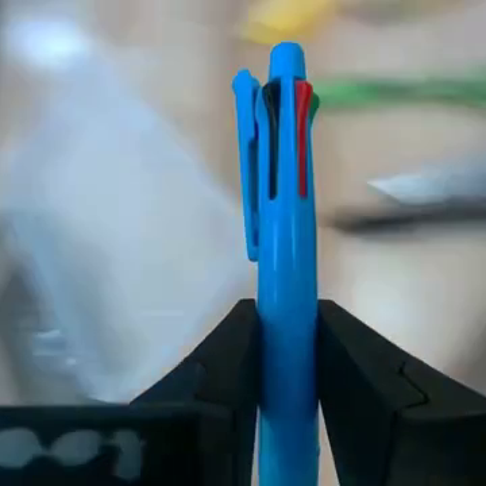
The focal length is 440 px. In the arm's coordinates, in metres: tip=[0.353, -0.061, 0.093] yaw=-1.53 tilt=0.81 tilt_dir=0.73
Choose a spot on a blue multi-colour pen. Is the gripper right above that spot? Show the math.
Blue multi-colour pen: pixel (284, 243)
Spot straight below the gripper: (402, 336)
Error right in the picture ≈ 0.010 m, after correcting for the viewing angle (in raw pixels, the point is left of the landing spot)
Error up in the picture ≈ 0.016 m
Picture right, in the arm's axes = (cos(yaw), sin(yaw)) = (cos(-1.53), sin(-1.53)) = (0.041, -0.999)
Picture up, in the arm's axes = (-sin(yaw), cos(yaw)) = (0.999, 0.041)
Move = error right * picture right + error up * picture up = 0.010 * (0.041, -0.999) + 0.016 * (0.999, 0.041) = (0.016, -0.009) m
New position = tip + move = (0.353, -0.061) + (0.016, -0.009) = (0.369, -0.070) m
Length of the move = sqrt(0.016^2 + (-0.009)^2) = 0.018 m
Lined up (within 0.02 m)? 0.018 < 0.02, so yes
